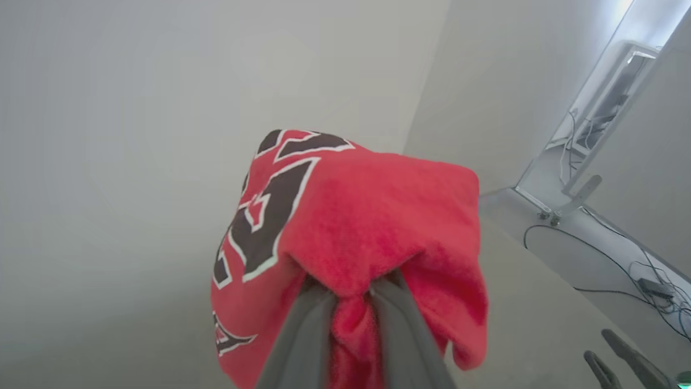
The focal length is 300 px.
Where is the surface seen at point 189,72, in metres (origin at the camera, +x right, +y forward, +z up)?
(-0.196, 0.386, 0.154)

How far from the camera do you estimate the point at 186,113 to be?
418mm

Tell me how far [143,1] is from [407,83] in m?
0.44

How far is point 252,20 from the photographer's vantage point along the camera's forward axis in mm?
384

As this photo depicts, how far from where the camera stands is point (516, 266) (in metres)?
0.65

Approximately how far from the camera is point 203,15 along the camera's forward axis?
13.88 inches

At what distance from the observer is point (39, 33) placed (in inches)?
11.40

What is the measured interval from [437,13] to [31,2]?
540 millimetres

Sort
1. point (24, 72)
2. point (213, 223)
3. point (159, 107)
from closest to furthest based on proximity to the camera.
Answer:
point (24, 72)
point (159, 107)
point (213, 223)

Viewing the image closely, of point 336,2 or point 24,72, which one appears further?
point 336,2

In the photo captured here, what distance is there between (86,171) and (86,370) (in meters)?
0.24

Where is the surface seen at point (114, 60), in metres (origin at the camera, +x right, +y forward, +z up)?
(-0.256, 0.338, 0.149)

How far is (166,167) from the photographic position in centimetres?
45.5

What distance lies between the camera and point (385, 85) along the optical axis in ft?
1.87

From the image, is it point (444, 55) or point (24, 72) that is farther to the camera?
point (444, 55)

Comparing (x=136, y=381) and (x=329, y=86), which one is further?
(x=329, y=86)

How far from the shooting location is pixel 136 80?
361 millimetres

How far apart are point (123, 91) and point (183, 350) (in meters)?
0.32

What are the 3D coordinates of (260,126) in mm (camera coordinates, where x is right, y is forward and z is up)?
(-135, 491, 109)

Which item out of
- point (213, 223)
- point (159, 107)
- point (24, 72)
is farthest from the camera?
point (213, 223)

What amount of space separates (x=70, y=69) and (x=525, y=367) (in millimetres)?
712

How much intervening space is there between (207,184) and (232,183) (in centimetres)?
4.1

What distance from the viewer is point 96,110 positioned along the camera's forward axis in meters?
0.36
